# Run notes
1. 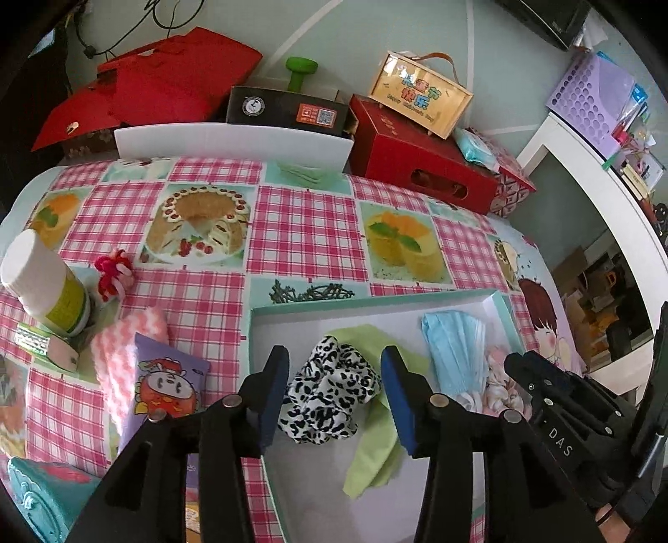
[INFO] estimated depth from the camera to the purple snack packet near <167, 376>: 13.7 cm
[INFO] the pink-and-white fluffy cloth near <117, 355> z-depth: 13.8 cm
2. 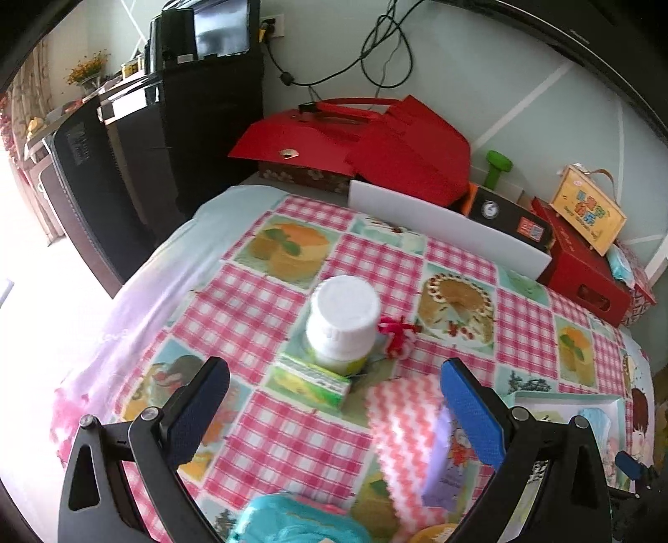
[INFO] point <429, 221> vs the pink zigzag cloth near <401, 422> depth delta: 20.7 cm
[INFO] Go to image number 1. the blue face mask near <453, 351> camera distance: 21.6 cm
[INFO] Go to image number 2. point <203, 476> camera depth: 16.5 cm
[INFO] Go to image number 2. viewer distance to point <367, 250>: 35.2 cm
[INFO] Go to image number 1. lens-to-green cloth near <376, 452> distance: 15.4 cm
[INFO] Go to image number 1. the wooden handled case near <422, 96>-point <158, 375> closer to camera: Point <158, 375>
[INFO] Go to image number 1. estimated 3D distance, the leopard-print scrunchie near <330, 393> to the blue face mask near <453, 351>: 13.3 cm
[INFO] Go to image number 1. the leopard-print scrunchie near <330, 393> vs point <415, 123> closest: The leopard-print scrunchie near <330, 393>
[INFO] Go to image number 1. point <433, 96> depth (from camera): 38.5 cm
